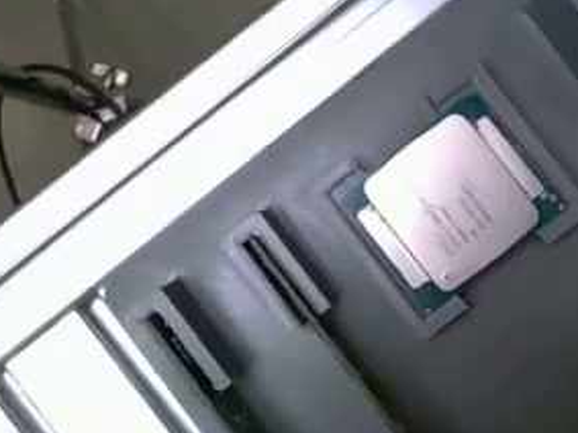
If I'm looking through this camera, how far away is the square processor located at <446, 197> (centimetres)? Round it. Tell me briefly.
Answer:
In this image, the depth of the square processor located at <446, 197> is roughly 24 centimetres.
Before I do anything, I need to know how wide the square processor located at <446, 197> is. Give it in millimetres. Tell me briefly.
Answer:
For the square processor located at <446, 197>, the width is 38 millimetres.
